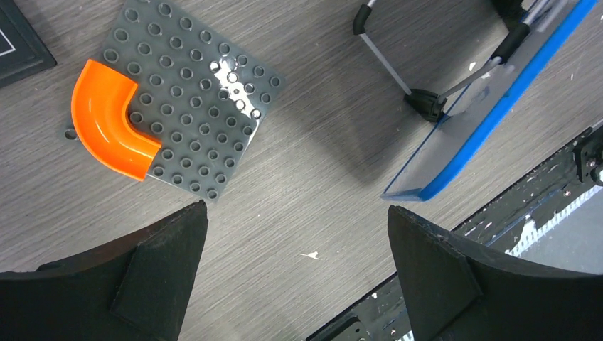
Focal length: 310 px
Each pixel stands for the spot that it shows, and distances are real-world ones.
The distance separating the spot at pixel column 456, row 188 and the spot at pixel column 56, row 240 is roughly 42.7cm.
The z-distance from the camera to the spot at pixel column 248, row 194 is 29.6cm.
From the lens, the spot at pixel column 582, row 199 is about 50.3cm away.
